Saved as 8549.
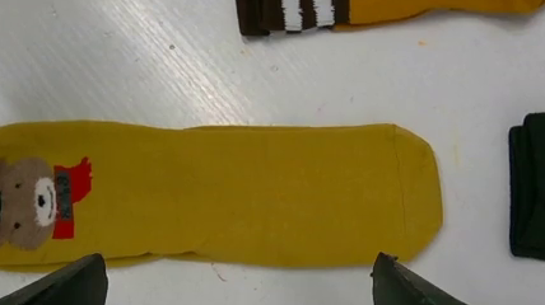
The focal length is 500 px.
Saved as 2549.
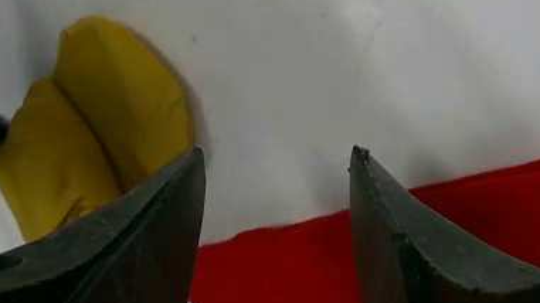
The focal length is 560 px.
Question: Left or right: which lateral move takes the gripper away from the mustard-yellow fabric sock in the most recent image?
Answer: right

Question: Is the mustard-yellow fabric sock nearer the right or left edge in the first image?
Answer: left

